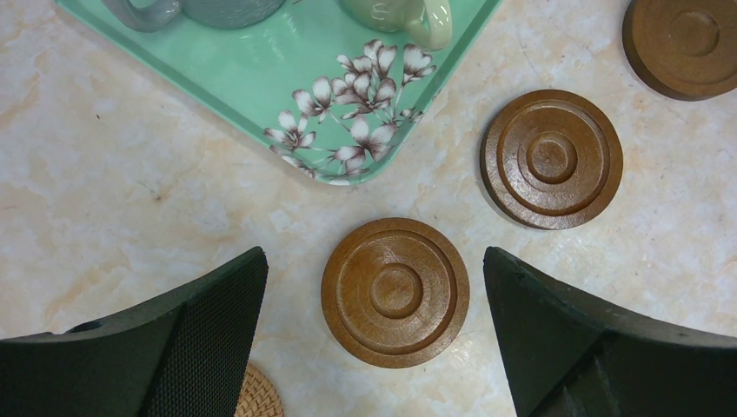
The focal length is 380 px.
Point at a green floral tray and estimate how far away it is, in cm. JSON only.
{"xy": [326, 86], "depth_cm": 29.1}
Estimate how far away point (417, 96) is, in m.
0.293
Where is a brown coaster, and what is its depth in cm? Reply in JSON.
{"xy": [395, 277], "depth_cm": 28.0}
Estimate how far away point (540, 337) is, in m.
0.099
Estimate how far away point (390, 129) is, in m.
0.290
